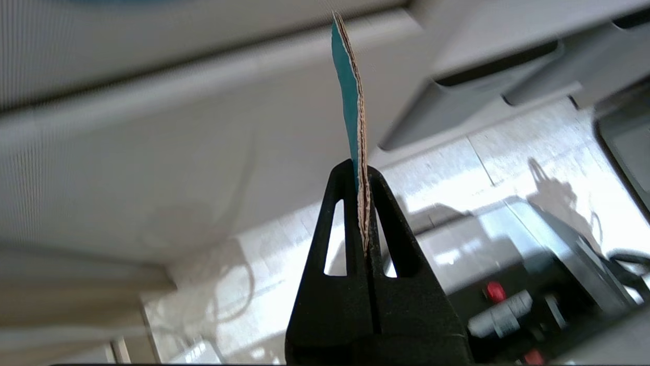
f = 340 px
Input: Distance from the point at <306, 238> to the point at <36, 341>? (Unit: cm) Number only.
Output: 51.1
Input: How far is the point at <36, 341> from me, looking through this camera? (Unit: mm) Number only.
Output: 350
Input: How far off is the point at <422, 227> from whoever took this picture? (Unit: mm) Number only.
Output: 795
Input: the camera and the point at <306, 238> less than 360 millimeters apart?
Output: nope
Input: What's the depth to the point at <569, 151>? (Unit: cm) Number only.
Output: 90.1
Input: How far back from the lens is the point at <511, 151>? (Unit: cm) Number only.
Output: 87.2
